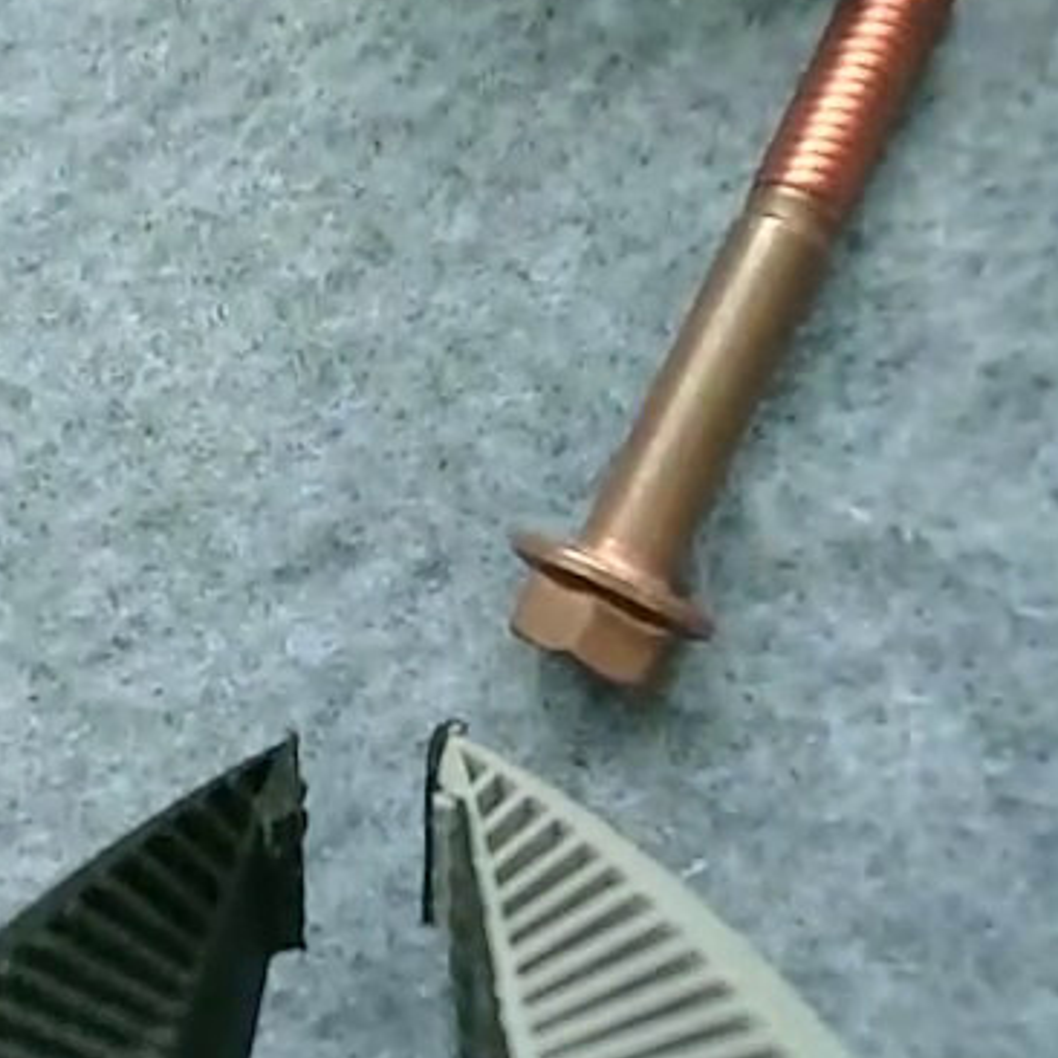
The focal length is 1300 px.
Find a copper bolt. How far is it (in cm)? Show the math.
Location: (712, 380)
Endpoints: (570, 655), (947, 25)
Apparent size = √((947 − 570)² + (655 − 25)²) = 734 px
Real size ≈ 7.0 cm
Depth = focal length × real size ÷ apparent size = 1300 × 7.0 ÷ 734 = 12.4 cm
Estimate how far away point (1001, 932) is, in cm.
12.2
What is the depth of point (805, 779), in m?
0.127
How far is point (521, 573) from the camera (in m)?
0.135
